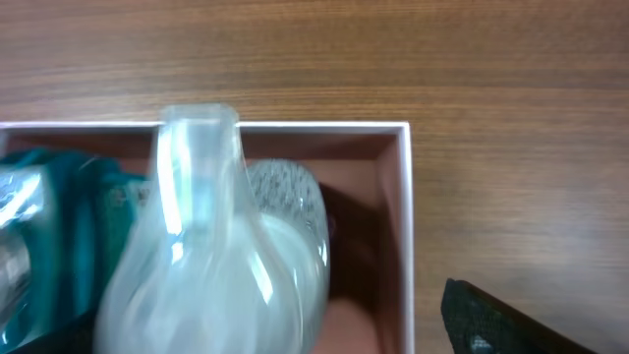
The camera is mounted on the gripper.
The box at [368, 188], relative to the gripper: left side or right side?
right
Distance of the box from the lens? In millimetres, please.
218
